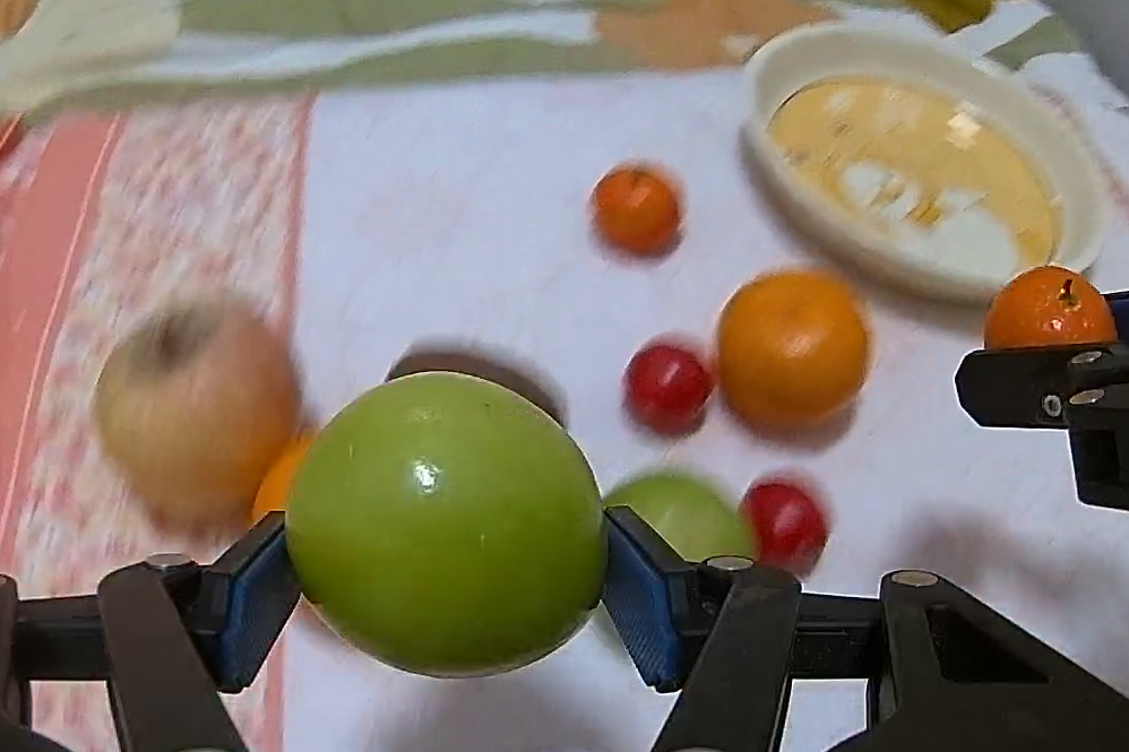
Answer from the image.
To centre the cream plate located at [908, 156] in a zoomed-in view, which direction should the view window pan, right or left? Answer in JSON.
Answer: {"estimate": "right"}
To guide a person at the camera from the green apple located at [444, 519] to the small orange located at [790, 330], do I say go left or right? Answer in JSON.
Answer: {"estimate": "right"}
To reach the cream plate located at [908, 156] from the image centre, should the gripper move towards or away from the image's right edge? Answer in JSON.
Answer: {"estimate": "towards"}
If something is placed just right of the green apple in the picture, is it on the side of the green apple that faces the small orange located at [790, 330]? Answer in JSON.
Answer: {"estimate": "yes"}
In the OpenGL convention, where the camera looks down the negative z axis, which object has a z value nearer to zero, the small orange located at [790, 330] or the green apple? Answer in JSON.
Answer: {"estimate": "the green apple"}
